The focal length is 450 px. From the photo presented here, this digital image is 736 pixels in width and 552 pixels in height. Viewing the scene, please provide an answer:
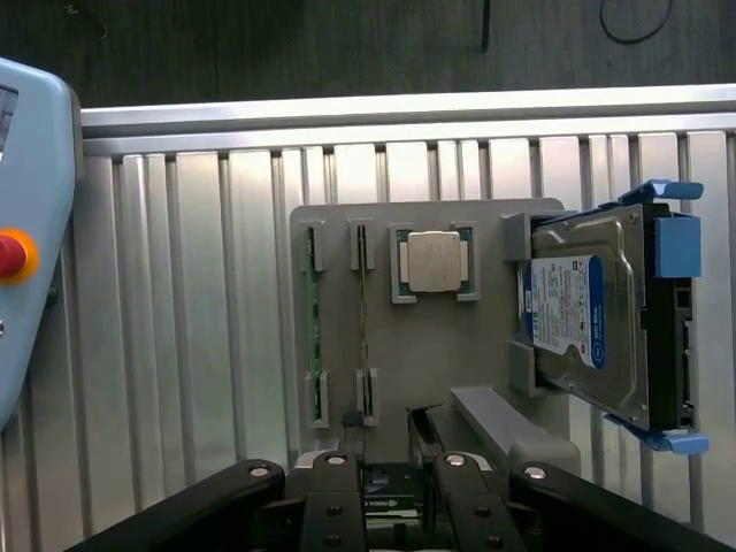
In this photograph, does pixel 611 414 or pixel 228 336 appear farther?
pixel 228 336

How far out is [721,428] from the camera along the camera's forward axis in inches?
14.17

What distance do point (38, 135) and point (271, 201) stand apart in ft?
0.515

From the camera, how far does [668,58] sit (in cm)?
124.7

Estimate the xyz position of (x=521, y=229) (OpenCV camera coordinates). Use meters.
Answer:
(0.106, -0.036, 0.310)

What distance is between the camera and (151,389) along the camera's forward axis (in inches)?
13.45

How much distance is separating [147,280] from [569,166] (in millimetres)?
336

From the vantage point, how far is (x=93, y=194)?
338 millimetres

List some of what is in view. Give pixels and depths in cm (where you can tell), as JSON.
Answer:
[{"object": "hard drive", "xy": [598, 316], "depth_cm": 23.0}, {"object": "ram", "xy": [312, 334], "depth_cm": 31.2}, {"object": "red button", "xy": [9, 254]}]

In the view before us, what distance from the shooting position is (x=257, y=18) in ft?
3.908

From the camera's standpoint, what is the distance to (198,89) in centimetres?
118.3

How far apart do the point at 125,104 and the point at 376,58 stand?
0.672 m

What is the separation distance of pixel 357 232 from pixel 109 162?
197mm

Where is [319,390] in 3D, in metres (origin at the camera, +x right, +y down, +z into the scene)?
(-0.034, 0.078, 0.323)

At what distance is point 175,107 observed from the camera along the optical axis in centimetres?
34.0

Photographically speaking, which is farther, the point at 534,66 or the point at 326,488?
the point at 534,66

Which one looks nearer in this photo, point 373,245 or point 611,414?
point 611,414

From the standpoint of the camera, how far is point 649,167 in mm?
355
